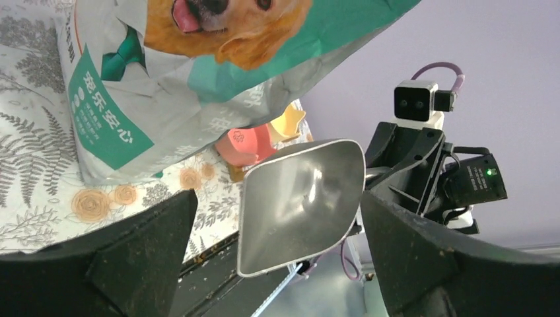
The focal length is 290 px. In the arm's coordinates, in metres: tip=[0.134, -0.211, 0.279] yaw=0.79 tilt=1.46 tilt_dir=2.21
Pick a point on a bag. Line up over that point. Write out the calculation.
Bag: pixel (185, 69)
Where the gripper would land: (244, 206)
Error right in the image ≈ -0.035 m
Error up in the image ≈ 0.102 m
Image right, in the arm's axes = (cos(yaw), sin(yaw)) = (cos(0.79), sin(0.79)) = (0.704, 0.710)
Image up, in the arm's axes = (-sin(yaw), cos(yaw)) = (-0.710, 0.704)
Move = error right × image right + error up × image up = -0.035 × (0.704, 0.710) + 0.102 × (-0.710, 0.704) = (-0.097, 0.047) m
Target = tip + move = (0.134, -0.211) + (-0.097, 0.047) = (0.037, -0.164) m
Length of the move = √((-0.097)² + 0.047²) = 0.108 m
Lined up to begin with (within 0.02 m)? 0.108 ≥ 0.02, so no
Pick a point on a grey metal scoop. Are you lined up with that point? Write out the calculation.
Grey metal scoop: pixel (304, 185)
Where the gripper would land: (244, 206)
Error right in the image ≈ 0.062 m
Error up in the image ≈ 0.034 m
Image right, in the arm's axes = (cos(yaw), sin(yaw)) = (cos(0.79), sin(0.79)) = (0.704, 0.710)
Image up, in the arm's axes = (-sin(yaw), cos(yaw)) = (-0.710, 0.704)
Move = error right × image right + error up × image up = 0.062 × (0.704, 0.710) + 0.034 × (-0.710, 0.704) = (0.020, 0.068) m
Target = tip + move = (0.134, -0.211) + (0.020, 0.068) = (0.154, -0.143) m
Length of the move = √(0.020² + 0.068²) = 0.071 m
Lined up (within 0.02 m)? 0.071 ≥ 0.02, so no
